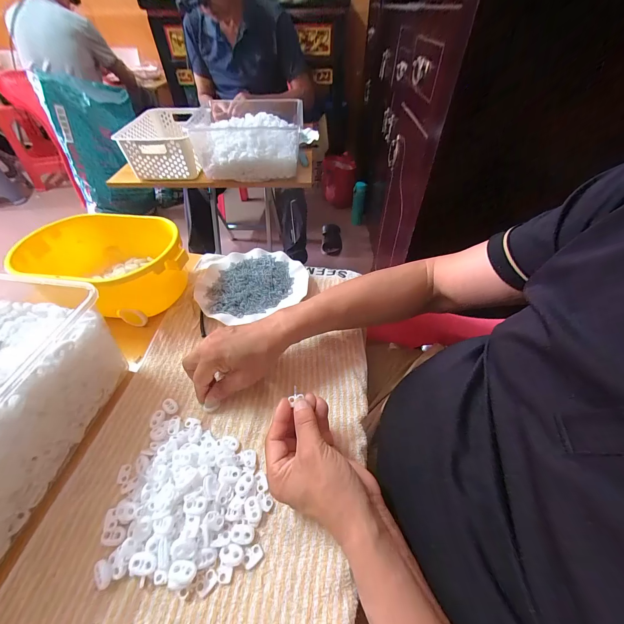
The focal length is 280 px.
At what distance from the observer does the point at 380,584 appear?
0.669ft

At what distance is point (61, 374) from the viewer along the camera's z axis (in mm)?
281

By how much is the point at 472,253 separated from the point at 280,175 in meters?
0.64

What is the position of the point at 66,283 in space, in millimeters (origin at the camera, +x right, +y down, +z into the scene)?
(-272, -31, 310)

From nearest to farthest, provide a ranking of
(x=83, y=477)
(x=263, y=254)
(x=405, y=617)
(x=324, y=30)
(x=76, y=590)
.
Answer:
(x=405, y=617), (x=76, y=590), (x=83, y=477), (x=263, y=254), (x=324, y=30)

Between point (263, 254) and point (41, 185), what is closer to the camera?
point (263, 254)

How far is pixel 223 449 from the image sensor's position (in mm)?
313

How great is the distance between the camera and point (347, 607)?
23.8cm

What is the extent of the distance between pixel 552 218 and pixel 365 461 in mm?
311

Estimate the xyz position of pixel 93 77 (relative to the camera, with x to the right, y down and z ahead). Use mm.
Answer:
(-1141, -1227, 1461)

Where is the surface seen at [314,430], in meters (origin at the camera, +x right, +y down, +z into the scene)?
(0.002, 0.113, 0.267)

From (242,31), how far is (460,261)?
126.6cm

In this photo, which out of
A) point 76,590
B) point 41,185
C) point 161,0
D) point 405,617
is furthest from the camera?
point 41,185

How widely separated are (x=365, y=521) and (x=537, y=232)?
1.011ft

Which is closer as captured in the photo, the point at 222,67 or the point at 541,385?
the point at 541,385

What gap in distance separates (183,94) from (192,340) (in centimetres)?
181.9

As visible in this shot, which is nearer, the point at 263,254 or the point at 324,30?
the point at 263,254

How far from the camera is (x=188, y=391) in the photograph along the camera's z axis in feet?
1.23

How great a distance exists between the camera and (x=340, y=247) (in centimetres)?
144.5

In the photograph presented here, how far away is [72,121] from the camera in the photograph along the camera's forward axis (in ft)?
3.87

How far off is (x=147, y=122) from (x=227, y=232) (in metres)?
0.60

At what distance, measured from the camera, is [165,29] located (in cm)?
131.7

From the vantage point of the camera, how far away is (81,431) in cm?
32.1
